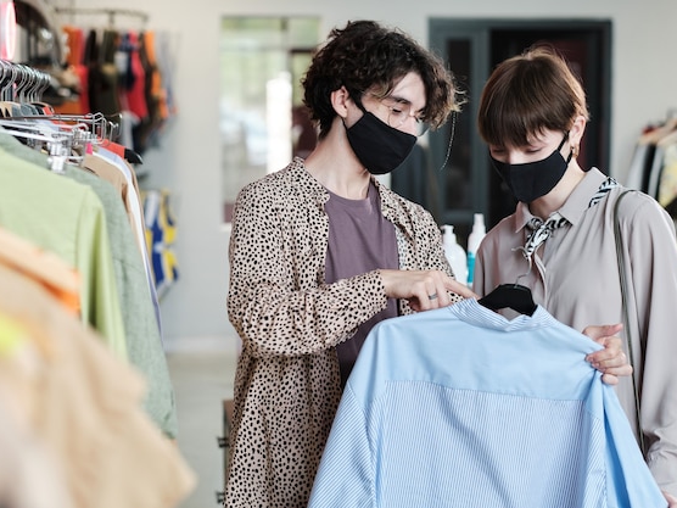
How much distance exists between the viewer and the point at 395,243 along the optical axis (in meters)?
2.05

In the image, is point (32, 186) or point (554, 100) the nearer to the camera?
point (32, 186)

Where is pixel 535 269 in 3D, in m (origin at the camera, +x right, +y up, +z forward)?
(0.40, -0.03, 2.03)

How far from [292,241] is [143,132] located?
15.7 feet

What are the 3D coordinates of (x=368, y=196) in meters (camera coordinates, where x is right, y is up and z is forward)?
(0.06, 0.12, 2.08)

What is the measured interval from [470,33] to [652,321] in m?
5.84

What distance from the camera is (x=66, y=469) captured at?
32.7 inches

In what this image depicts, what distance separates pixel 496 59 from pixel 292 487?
7012mm

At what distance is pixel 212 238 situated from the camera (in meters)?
7.28

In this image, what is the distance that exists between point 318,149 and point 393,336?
1.49 feet

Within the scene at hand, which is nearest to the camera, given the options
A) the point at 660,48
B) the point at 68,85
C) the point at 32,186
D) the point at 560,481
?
the point at 32,186

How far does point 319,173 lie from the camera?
201cm

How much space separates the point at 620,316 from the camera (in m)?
1.89

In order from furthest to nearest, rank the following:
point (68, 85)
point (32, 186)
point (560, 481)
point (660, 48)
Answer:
point (660, 48) → point (68, 85) → point (560, 481) → point (32, 186)

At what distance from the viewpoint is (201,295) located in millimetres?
7333

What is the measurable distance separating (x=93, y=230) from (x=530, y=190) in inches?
40.2

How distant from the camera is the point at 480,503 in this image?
1812 millimetres

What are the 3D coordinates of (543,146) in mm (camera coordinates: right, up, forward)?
(405, 212, 1995)

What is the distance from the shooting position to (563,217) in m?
1.98

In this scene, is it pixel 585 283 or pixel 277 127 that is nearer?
pixel 585 283

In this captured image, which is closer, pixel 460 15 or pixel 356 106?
pixel 356 106

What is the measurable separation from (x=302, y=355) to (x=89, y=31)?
4956 millimetres

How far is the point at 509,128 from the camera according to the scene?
78.1 inches
